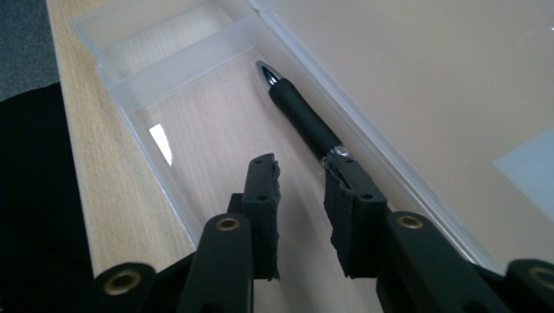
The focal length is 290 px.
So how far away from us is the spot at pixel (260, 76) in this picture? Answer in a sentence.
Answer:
It's 135 millimeters away.
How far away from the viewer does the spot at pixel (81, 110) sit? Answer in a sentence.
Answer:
It's 131 millimeters away.
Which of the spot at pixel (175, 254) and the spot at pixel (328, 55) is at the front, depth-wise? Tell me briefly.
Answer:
Closer: the spot at pixel (175, 254)
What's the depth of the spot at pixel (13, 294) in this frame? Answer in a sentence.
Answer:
The camera is 163 millimeters from the spot at pixel (13, 294).
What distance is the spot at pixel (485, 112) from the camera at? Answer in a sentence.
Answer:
I'd estimate 133 millimeters.
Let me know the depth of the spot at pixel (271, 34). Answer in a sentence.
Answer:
The spot at pixel (271, 34) sits about 141 millimeters away.
